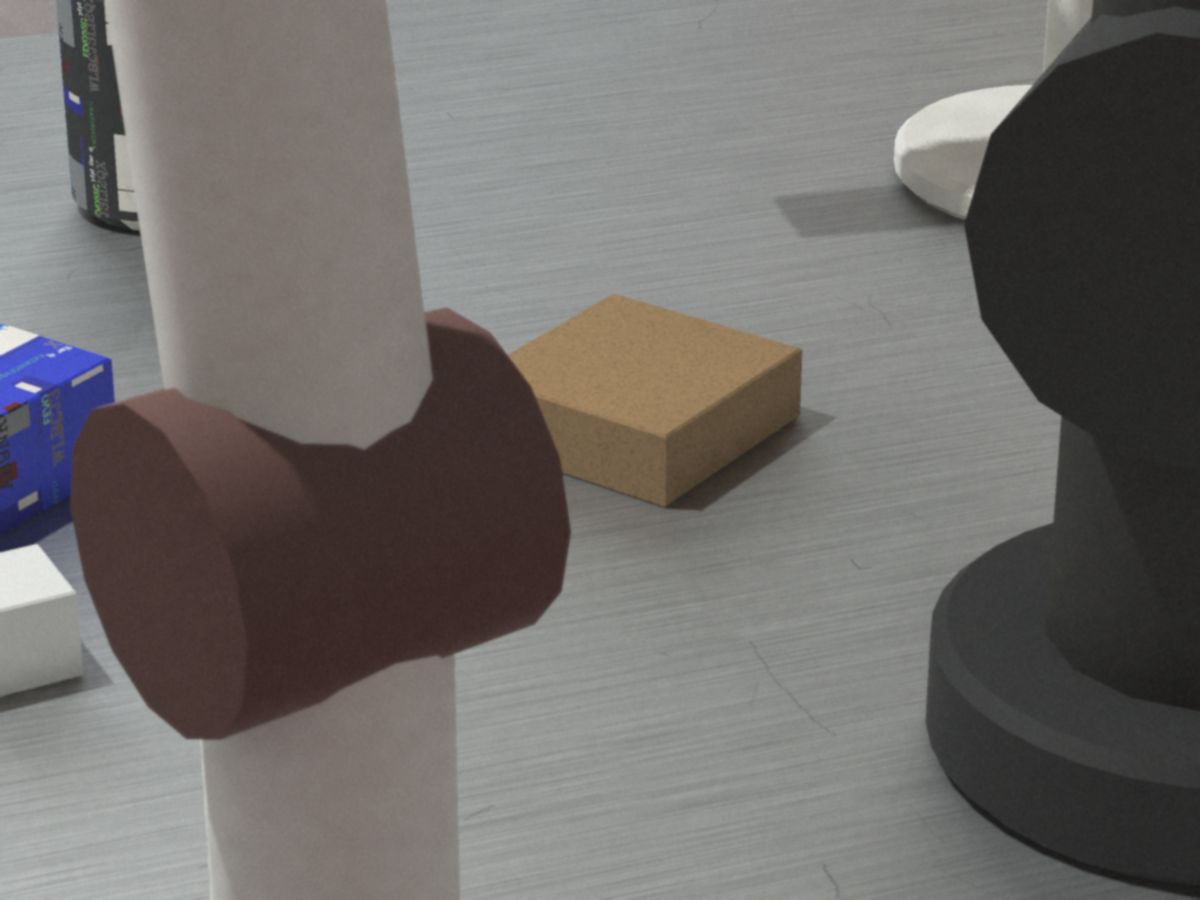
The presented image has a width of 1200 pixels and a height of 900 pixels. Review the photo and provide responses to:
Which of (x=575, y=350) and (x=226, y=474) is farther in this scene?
(x=575, y=350)

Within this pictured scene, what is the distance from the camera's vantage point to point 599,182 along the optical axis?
1202 mm

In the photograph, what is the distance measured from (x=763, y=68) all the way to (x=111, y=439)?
773 mm

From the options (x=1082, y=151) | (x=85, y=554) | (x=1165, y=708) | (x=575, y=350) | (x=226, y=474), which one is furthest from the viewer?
(x=575, y=350)

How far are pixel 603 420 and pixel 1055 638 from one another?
194mm

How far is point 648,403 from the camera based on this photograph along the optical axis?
0.978 meters

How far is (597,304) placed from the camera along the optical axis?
1.043 m

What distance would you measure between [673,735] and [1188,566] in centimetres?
15.1

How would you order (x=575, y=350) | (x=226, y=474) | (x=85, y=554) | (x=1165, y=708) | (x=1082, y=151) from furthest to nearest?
1. (x=575, y=350)
2. (x=1165, y=708)
3. (x=1082, y=151)
4. (x=85, y=554)
5. (x=226, y=474)

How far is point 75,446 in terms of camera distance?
1.915 feet

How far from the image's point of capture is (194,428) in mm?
554

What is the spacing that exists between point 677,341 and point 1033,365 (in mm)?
273

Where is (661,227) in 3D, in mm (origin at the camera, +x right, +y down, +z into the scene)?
(22, -81, 1163)

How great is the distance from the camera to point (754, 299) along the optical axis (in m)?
1.107

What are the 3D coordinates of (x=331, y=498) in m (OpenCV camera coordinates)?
(-0.047, 0.008, 0.556)

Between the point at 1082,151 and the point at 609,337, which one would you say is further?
the point at 609,337

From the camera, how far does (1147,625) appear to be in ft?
2.609

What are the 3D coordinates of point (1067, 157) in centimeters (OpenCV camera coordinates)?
(10.7, -6.7, 73.1)

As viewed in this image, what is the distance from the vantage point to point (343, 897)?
0.598m

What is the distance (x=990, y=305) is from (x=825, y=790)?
148mm

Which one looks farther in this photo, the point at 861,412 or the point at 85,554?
the point at 861,412

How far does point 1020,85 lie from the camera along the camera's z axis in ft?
4.116

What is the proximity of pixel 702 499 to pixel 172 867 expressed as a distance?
24.1 centimetres
